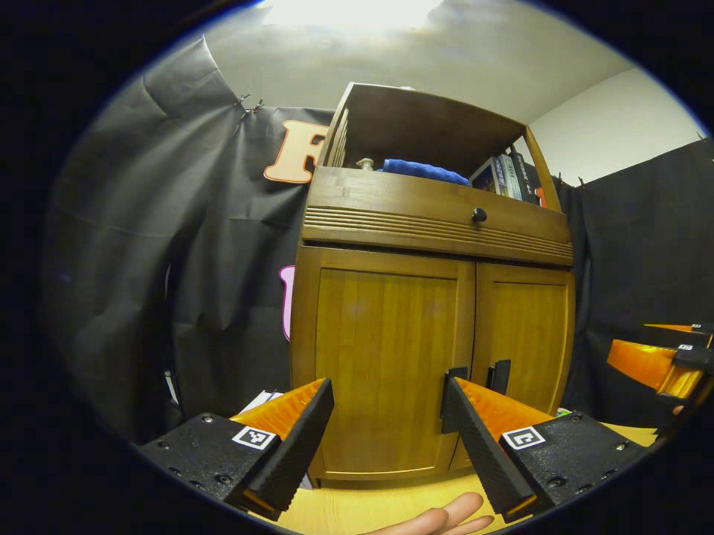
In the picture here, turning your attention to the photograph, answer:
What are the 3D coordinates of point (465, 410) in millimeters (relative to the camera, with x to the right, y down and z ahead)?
(56, 90, 98)

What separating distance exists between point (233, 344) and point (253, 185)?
1.868 ft

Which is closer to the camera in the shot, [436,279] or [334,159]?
[436,279]

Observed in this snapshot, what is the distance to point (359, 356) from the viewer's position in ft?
1.022

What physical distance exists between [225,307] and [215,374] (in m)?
0.237

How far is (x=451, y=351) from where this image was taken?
1.055ft

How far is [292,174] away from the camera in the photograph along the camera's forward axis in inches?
29.02

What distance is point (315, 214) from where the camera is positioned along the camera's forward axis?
343mm

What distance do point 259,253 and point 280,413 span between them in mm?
649

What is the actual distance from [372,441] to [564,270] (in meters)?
0.532

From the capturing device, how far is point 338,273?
329 millimetres

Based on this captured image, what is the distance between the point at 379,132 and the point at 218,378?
1.011 metres

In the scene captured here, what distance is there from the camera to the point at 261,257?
2.241 ft

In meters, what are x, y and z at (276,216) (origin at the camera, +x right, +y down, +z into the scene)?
(-0.259, -0.181, 0.709)

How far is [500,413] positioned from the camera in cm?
8.3

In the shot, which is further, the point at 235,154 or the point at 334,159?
the point at 235,154

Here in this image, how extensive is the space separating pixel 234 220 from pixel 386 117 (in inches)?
23.15

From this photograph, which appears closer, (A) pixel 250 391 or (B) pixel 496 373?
(B) pixel 496 373

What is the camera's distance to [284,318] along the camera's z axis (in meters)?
0.673

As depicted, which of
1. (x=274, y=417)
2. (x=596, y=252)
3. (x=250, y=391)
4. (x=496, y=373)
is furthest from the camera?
(x=596, y=252)

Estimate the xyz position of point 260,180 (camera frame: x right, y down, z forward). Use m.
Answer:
(-0.334, -0.330, 0.708)

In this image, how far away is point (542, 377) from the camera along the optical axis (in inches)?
12.47

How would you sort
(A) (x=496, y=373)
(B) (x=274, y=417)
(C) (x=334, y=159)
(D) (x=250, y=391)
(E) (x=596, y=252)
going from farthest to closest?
(E) (x=596, y=252) → (D) (x=250, y=391) → (C) (x=334, y=159) → (A) (x=496, y=373) → (B) (x=274, y=417)
